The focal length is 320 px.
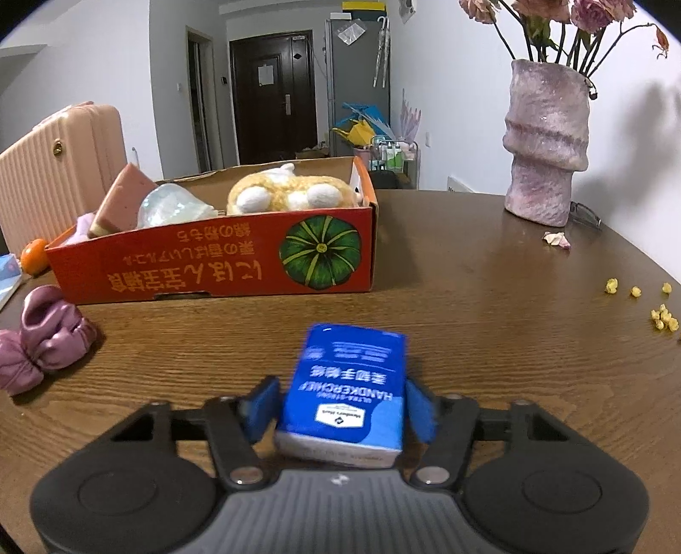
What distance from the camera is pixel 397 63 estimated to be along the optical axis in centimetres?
190.0

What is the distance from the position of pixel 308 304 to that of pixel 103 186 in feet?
1.43

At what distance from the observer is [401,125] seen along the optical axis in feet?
6.70

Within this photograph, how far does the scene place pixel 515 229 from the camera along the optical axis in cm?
36.3

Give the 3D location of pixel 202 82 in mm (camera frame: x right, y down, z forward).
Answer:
(-1684, -2743, 2851)

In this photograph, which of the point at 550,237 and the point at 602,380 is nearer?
the point at 602,380

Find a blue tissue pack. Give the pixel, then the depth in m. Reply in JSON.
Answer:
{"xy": [349, 384], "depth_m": 0.133}

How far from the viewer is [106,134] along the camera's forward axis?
0.36 meters

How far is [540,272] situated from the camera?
0.27 m

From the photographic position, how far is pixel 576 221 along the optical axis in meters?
0.41

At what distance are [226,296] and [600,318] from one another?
0.33 m

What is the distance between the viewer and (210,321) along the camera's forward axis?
22.5cm

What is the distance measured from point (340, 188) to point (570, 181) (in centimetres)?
37.6

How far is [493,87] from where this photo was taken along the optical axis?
76.4 centimetres

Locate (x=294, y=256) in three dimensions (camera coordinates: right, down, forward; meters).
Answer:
(-0.034, -0.037, 0.227)

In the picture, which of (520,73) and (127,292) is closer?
(127,292)

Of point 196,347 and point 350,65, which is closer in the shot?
point 196,347

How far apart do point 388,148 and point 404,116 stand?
1.873 feet
